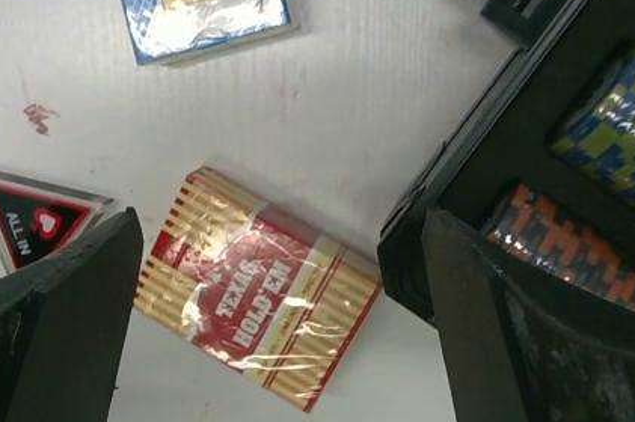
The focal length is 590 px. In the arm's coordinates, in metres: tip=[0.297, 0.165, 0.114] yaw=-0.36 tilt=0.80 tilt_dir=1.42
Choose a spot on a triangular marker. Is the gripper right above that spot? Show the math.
Triangular marker: at (32, 214)
Going straight down, the gripper lands at: (341, 173)
Offset right in the picture ≈ -0.143 m
Offset up in the picture ≈ -0.022 m
Picture right, in the arm's axes = (cos(yaw), sin(yaw)) = (cos(-0.36), sin(-0.36)) = (0.936, -0.352)
Picture up, in the arm's axes = (-sin(yaw), cos(yaw)) = (0.352, 0.936)
Move = offset right × picture right + offset up × picture up = -0.143 × (0.936, -0.352) + (-0.022) × (0.352, 0.936) = (-0.142, 0.030) m
Target = tip + move = (0.297, 0.165) + (-0.142, 0.030) = (0.155, 0.195) m
Length of the move = √((-0.142)² + 0.030²) = 0.145 m
Lined up (within 0.02 m)? 0.145 ≥ 0.02, so no
